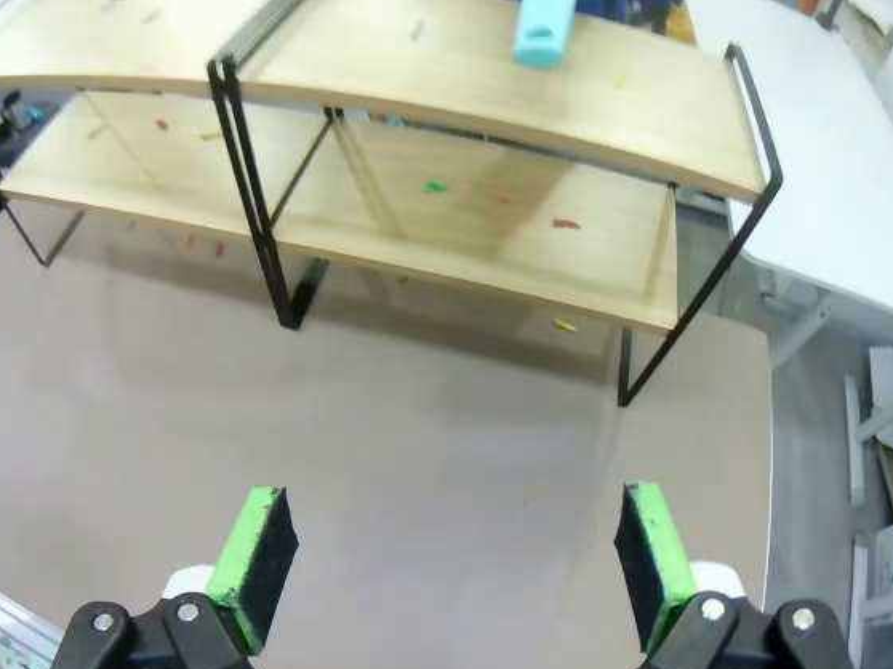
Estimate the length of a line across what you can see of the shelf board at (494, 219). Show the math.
Physical size ≈ 39.5 cm
Edge pixels: (303, 177), (676, 260)
Size in the image = √((676 - 303)² + (260 - 177)²) = 382 px
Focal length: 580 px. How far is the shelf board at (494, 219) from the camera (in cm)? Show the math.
Distance = focal length · physical size / size in the image = 580 · 39.5 / 382 = 60.0 cm
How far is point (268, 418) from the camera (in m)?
0.614
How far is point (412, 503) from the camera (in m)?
0.579
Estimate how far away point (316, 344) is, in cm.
66.2
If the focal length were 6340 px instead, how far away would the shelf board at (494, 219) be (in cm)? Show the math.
Distance = focal length · physical size / size in the image = 6340 · 39.5 / 382 = 655.6 cm
